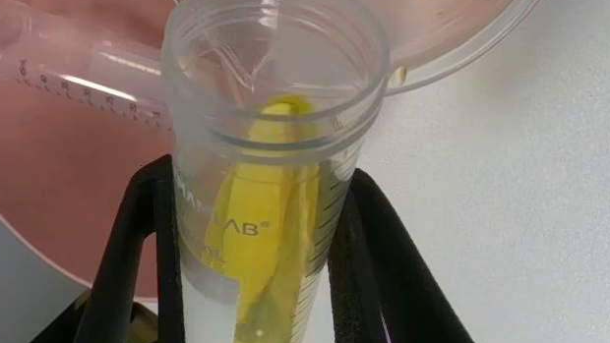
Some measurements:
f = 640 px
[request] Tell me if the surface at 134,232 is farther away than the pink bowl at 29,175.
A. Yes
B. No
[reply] B
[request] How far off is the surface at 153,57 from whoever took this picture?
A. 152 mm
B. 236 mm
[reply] B
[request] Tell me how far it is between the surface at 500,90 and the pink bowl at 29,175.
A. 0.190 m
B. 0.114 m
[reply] A
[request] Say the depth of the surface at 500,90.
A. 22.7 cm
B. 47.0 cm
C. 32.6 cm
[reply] A
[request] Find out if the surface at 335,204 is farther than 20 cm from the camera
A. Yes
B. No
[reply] B
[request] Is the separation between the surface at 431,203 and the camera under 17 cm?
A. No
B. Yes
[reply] A
